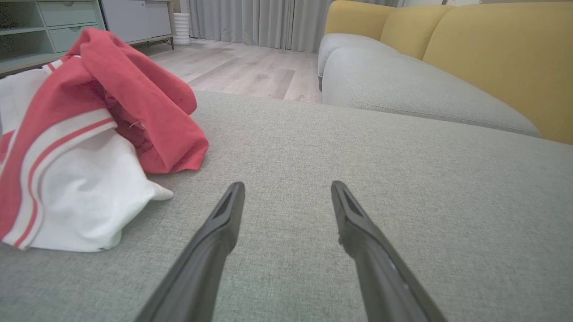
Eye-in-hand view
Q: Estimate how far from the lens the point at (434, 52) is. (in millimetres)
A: Roughly 1275 mm.
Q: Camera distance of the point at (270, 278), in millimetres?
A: Roughly 140 mm.
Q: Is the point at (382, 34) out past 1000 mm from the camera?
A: Yes.
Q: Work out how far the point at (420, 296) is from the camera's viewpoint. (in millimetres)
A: Roughly 54 mm.
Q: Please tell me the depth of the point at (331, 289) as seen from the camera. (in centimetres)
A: Roughly 13.7 cm.
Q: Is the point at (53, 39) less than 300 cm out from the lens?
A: Yes.
